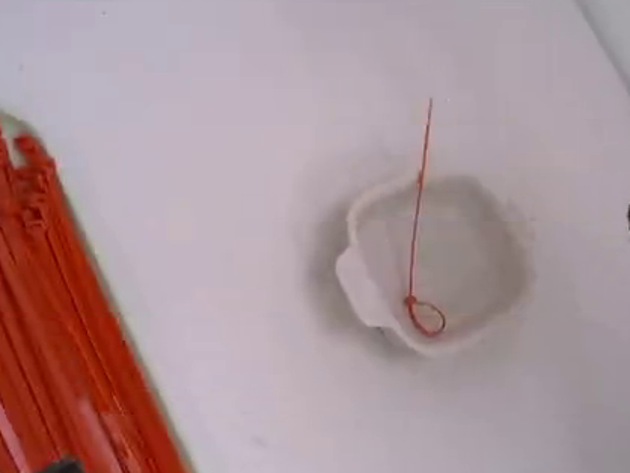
How much distance separates the camera from the spot at (196,469) in centimetres? A rough figure will do. Just the number.
=> 35
What's the camera depth reading for the spot at (297,425) in centimetres? A rough figure will do. Just the number.
=> 39
Distance of the spot at (297,439) from camera < 20 cm? Write 1 for yes and 0 for no.
=> 0
how far away is the spot at (241,166) from the camera in this shot
Report lengths in centimetres. A rough figure will do. Just the number.
=> 47
Looking at this photo, is the spot at (253,202) farther from the camera than the spot at (302,82)? Write 1 for yes and 0 for no.
=> 0
Compute the norm of the vector from the spot at (253,202) to the spot at (196,469). Report lengths in centimetres. A rough figure will do. Just the number.
=> 20
Where along the depth axis is the spot at (300,445), counting from the camera in centimetres? A rough figure will do. Just the number.
=> 39
